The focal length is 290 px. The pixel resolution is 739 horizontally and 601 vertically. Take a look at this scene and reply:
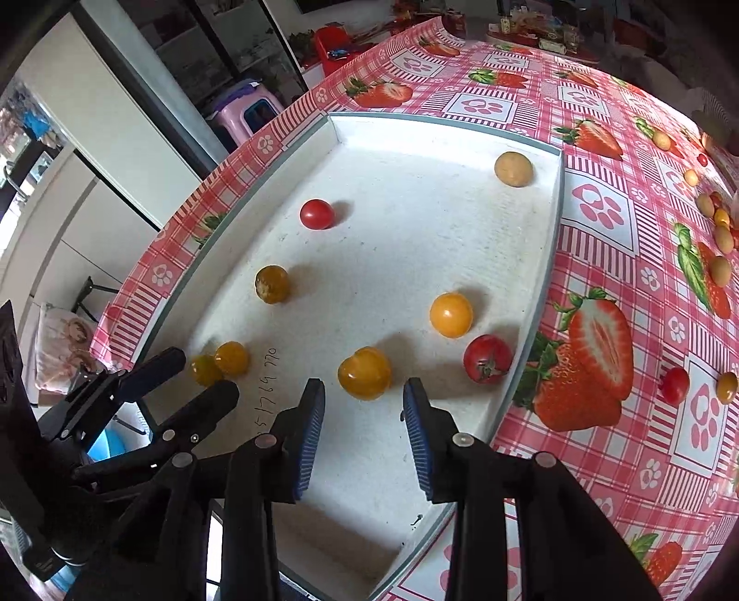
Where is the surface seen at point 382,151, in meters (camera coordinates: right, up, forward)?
(0.018, 0.144, 0.219)

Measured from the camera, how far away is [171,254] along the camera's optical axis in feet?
0.625

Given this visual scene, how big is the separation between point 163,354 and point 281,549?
5.56 inches

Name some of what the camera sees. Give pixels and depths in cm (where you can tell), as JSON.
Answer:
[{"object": "bright orange tomato", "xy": [451, 315], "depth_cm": 12.8}, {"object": "dull tan round fruit", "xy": [513, 169], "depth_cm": 15.6}, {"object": "green stem", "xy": [487, 371], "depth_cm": 11.3}, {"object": "lobed yellow-orange tomato", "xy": [364, 373], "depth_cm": 12.2}, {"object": "pink checked cloth", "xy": [600, 462]}, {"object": "dark amber tomato", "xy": [273, 283], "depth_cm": 16.4}]

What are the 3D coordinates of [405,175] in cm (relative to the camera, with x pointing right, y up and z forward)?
(3.4, 10.8, 19.8)

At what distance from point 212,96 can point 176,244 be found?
153.6 centimetres

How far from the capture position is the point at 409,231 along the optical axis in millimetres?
175

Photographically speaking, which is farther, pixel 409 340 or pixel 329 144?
pixel 329 144

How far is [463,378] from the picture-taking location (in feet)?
0.428

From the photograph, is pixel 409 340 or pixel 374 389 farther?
pixel 409 340

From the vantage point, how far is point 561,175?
0.129 meters

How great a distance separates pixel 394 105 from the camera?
26.5 centimetres

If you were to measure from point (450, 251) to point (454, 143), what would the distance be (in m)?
0.101

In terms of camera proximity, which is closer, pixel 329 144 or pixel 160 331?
pixel 160 331

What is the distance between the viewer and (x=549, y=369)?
0.398 feet

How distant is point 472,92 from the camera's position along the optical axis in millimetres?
247

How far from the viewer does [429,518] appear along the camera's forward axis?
10.7 cm

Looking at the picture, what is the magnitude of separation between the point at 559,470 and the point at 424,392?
0.208 ft
